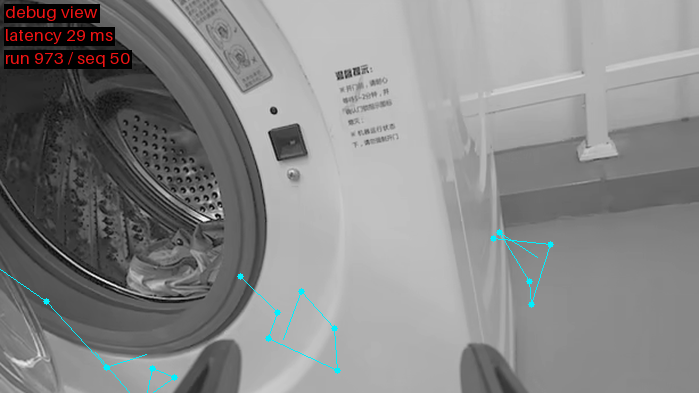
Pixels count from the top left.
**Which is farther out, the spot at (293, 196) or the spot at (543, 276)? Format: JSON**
{"result": "spot at (543, 276)"}

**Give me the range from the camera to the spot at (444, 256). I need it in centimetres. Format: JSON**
{"result_cm": 36}

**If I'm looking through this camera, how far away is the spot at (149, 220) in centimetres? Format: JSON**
{"result_cm": 75}

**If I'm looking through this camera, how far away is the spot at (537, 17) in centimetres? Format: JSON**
{"result_cm": 102}

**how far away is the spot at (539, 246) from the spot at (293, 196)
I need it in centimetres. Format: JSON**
{"result_cm": 73}

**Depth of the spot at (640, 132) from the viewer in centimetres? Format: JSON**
{"result_cm": 111}

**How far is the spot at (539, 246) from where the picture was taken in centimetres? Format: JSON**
{"result_cm": 101}

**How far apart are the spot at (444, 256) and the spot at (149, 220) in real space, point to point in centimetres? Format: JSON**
{"result_cm": 51}

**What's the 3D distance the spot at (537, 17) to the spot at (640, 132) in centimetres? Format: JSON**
{"result_cm": 31}

